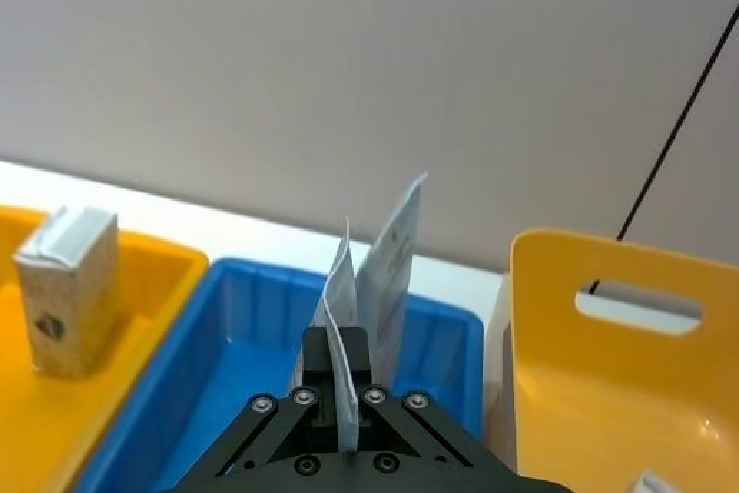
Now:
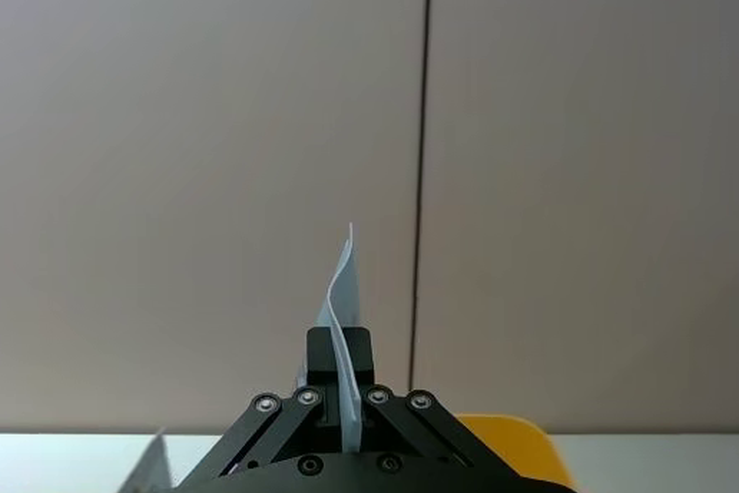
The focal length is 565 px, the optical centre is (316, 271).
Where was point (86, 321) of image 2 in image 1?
[267, 82]
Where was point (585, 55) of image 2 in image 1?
out of view
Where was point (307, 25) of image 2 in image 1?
out of view
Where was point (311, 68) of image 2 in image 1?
out of view
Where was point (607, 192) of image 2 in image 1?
out of view
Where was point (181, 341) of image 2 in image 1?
[367, 128]
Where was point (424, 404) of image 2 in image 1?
on the gripper
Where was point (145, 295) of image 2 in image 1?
[344, 61]
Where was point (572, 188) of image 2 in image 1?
out of view
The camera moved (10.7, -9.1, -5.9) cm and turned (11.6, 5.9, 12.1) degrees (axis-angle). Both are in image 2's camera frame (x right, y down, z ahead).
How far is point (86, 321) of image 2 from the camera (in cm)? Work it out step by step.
Same point in image 1: (267, 82)
Lens distortion: small
Without the rotation = (267, 82) rotated by (-11.6, -5.9, -12.1) degrees = (185, 220)
Shift in y = 220 - 321 = -101 px
Pixels from centre = 220 - 271 = -51 px
Depth = (focal length * move down - pixels from centre * move ahead) / shift = (565 * (-9.1) - (-51) * (-5.9)) / (-101) = (-5141.5 - 300.9) / (-101) = -5442.4 / (-101) = 53.9 cm
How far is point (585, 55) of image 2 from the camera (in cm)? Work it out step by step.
Same point in image 1: out of view, so can't triangulate
Depth ≈ 42.5 cm
